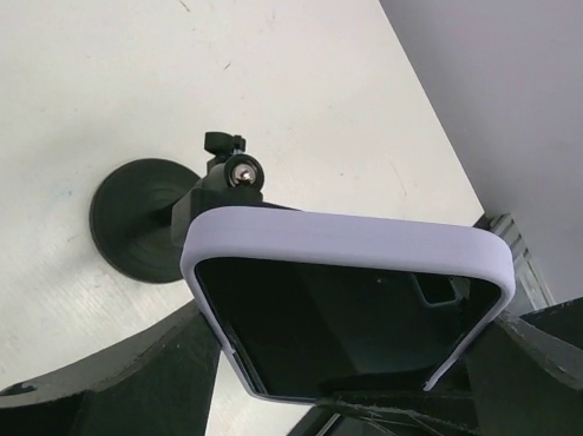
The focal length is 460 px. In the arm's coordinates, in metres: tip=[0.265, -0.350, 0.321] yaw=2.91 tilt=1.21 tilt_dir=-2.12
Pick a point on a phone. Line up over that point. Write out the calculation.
Phone: pixel (347, 323)
Going straight down, the gripper lands at: (112, 328)
Gap right in the image ≈ -0.013 m, after correcting for the viewing angle (in raw pixels, the point is right of the landing spot)
Gap up in the image ≈ -0.008 m
Image right, in the arm's axes = (cos(yaw), sin(yaw)) = (cos(2.91), sin(2.91)) = (-0.973, 0.230)
Image up, in the arm's axes = (-sin(yaw), cos(yaw)) = (-0.230, -0.973)
Move = gap right × image right + gap up × image up = -0.013 × (-0.973, 0.230) + (-0.008) × (-0.230, -0.973) = (0.014, 0.005) m
New position = tip + move = (0.265, -0.350) + (0.014, 0.005) = (0.279, -0.345) m
Distance to move = √(0.014² + 0.005²) = 0.015 m
Lined up to begin with (within 0.02 m)? 0.015 < 0.02, so yes
